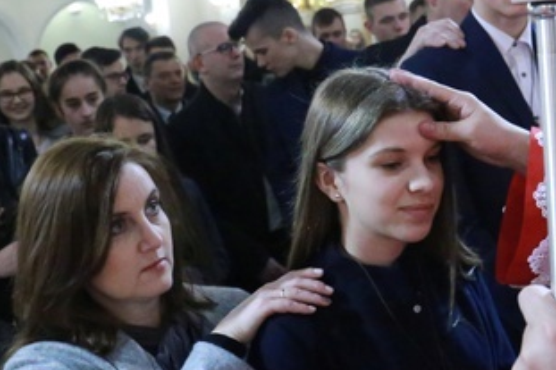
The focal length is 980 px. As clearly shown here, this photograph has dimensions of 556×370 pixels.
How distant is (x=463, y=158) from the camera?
98.1 inches

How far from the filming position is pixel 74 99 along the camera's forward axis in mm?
4079

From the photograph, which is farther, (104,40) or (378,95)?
(104,40)

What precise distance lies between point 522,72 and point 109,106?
4.55ft

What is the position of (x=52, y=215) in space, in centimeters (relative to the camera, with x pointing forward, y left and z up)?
(176, 39, -5)

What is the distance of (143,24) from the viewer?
20699 mm

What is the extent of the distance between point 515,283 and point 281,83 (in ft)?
7.92

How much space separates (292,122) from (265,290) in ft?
7.03

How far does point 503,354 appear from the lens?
6.08 feet

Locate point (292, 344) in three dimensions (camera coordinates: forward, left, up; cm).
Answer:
(160, -2, -26)

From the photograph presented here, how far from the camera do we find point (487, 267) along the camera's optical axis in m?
2.45

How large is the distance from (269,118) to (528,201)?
2329 millimetres

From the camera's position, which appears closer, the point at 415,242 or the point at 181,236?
the point at 415,242

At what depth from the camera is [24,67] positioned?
4457 mm

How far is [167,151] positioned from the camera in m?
3.41

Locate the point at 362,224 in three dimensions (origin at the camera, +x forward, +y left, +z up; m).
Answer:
(1.73, -0.15, -0.07)

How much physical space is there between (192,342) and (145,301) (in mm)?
117

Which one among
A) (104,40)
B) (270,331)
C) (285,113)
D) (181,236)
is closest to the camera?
(270,331)

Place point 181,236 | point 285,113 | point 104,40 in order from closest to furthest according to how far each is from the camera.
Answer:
point 181,236
point 285,113
point 104,40

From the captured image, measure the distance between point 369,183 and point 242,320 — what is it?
12.9 inches

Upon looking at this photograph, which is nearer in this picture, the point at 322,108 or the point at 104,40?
the point at 322,108

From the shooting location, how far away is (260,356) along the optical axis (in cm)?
162

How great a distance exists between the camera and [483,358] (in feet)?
5.69
